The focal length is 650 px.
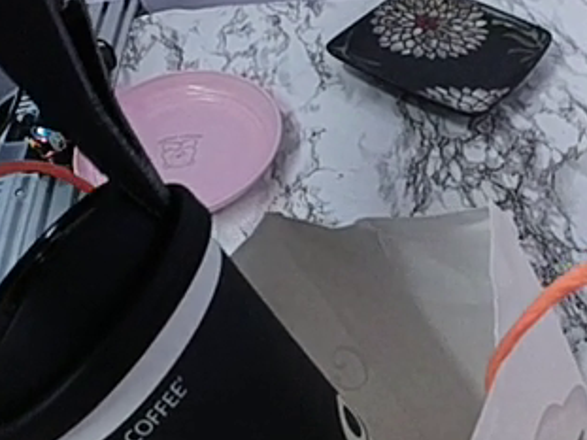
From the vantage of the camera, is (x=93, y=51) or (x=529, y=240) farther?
(x=529, y=240)

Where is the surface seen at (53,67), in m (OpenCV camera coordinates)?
(-0.052, -0.033, 0.133)

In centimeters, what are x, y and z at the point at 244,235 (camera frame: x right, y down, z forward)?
(-4.2, 1.3, 55.6)

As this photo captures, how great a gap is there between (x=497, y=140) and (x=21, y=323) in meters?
0.548

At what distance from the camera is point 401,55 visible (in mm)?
685

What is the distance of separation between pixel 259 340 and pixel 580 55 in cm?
66.9

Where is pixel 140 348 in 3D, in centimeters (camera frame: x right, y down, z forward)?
(-3.3, 2.7, 13.4)

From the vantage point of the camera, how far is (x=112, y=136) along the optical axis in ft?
0.478

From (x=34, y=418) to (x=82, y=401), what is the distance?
12 mm

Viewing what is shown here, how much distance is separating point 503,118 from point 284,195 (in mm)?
238

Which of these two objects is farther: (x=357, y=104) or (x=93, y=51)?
(x=357, y=104)

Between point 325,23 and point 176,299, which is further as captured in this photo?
point 325,23

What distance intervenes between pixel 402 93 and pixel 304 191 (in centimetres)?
16.5

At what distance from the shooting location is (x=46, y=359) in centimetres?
13.2

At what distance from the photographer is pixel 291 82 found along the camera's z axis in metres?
0.681

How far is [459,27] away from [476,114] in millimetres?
157

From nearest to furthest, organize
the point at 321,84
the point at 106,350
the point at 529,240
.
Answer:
the point at 106,350 → the point at 529,240 → the point at 321,84

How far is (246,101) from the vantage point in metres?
0.639

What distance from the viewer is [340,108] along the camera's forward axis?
0.647m

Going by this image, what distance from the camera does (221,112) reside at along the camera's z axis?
25.32 inches

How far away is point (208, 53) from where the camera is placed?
0.726 metres

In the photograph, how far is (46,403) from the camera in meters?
0.128

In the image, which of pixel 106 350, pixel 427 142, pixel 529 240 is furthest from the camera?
pixel 427 142
